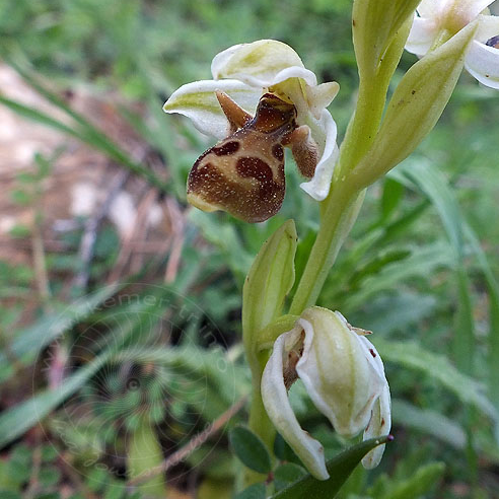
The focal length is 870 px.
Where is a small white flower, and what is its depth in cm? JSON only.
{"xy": [251, 86], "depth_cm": 11.6}
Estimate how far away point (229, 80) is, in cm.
11.6
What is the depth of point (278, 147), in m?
0.12
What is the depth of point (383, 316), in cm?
16.1
